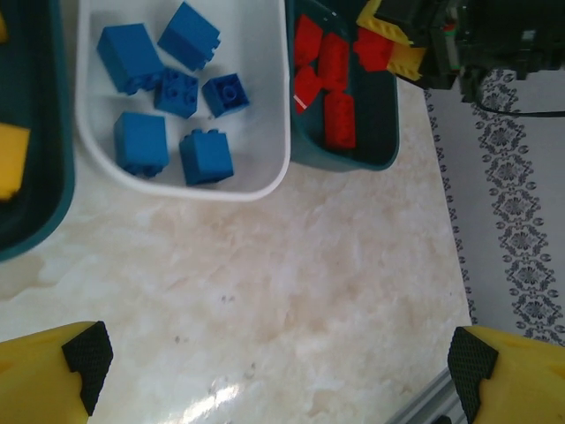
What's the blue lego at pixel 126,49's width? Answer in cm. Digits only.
4.1

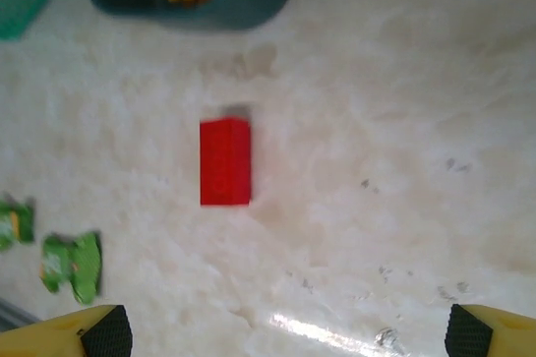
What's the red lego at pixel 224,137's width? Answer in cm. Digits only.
3.8

